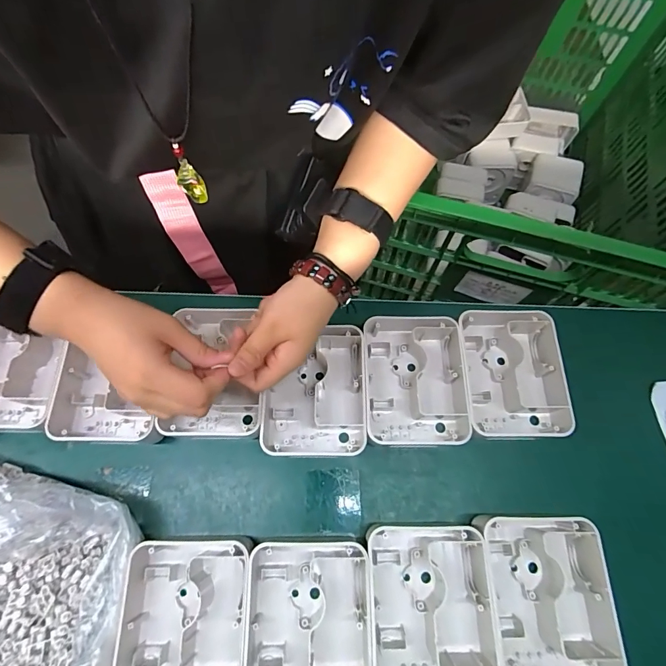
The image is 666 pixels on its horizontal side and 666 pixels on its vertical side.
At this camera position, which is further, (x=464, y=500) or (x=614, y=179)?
(x=614, y=179)

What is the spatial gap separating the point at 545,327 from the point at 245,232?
31.9 cm

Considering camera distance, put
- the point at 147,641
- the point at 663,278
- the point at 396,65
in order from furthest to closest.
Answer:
the point at 663,278 > the point at 147,641 > the point at 396,65

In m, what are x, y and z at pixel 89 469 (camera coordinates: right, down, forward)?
(-0.236, 0.132, 0.383)

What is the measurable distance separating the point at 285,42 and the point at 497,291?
1.450ft

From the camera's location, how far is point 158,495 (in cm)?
38.2

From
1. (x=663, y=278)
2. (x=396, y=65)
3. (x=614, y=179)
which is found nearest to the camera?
(x=396, y=65)

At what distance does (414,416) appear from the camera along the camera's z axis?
0.40m

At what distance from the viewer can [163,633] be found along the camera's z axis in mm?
333

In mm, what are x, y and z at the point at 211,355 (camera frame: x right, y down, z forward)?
(-90, 17, 294)

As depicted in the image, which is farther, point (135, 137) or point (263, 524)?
point (263, 524)

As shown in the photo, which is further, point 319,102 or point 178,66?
point 319,102

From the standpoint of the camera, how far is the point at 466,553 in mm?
354

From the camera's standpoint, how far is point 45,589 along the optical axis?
32.0cm

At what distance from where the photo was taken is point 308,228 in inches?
13.49

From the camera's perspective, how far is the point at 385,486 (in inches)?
15.20

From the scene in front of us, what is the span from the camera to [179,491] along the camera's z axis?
0.38 meters

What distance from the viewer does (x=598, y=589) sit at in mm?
324

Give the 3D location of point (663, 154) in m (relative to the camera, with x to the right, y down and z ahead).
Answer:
(0.513, -0.277, 0.614)

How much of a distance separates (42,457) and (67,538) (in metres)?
0.09

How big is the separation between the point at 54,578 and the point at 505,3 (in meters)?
0.50

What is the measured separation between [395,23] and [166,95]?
12.0 cm

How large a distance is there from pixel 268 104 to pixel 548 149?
2.631ft
